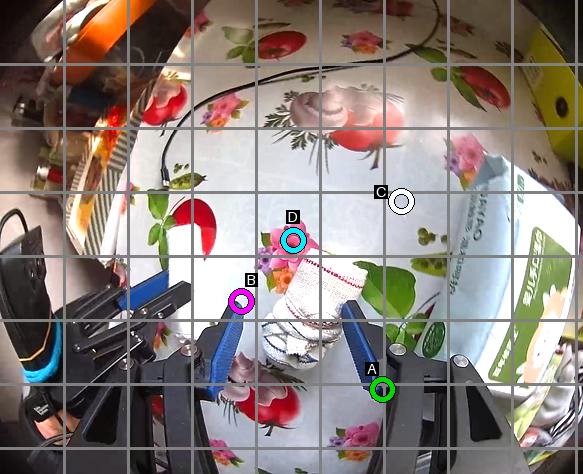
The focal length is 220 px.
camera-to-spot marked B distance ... 179 millimeters
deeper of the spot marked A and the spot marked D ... the spot marked D
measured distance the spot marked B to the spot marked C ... 147 millimeters
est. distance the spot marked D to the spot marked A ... 123 millimeters
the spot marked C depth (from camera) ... 145 millimeters
